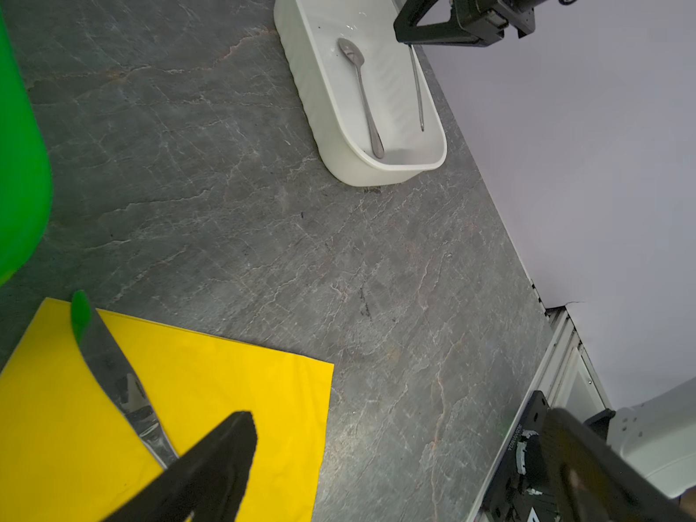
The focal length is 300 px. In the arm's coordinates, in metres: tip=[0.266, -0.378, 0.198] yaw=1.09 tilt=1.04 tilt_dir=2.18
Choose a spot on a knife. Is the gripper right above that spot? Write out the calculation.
Knife: at (111, 366)
Where the gripper would land: (242, 412)
Offset right in the picture ~ -0.082 m
Offset up in the picture ~ 0.027 m
Picture right, in the arm's axes = (cos(yaw), sin(yaw)) = (cos(1.09), sin(1.09)) = (0.462, 0.887)
Picture up, in the arm's axes = (-sin(yaw), cos(yaw)) = (-0.887, 0.462)
Move = offset right * picture right + offset up * picture up = -0.082 * (0.462, 0.887) + 0.027 * (-0.887, 0.462) = (-0.062, -0.060) m
New position = tip + move = (0.266, -0.378) + (-0.062, -0.060) = (0.204, -0.438) m
Distance to move = sqrt((-0.062)**2 + (-0.060)**2) = 0.086 m
Lined up (within 0.02 m)? 0.086 >= 0.02, so no
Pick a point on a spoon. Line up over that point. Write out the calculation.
Spoon: at (361, 91)
Where the gripper would land: (242, 412)
Offset right in the picture ~ 0.081 m
Offset up in the picture ~ 0.360 m
Picture right, in the arm's axes = (cos(yaw), sin(yaw)) = (cos(1.09), sin(1.09)) = (0.462, 0.887)
Picture up, in the arm's axes = (-sin(yaw), cos(yaw)) = (-0.887, 0.462)
Move = offset right * picture right + offset up * picture up = 0.081 * (0.462, 0.887) + 0.360 * (-0.887, 0.462) = (-0.282, 0.238) m
New position = tip + move = (0.266, -0.378) + (-0.282, 0.238) = (-0.016, -0.140) m
Distance to move = sqrt((-0.282)**2 + 0.238**2) = 0.369 m
Lined up before moving (within 0.02 m)? 0.369 >= 0.02, so no
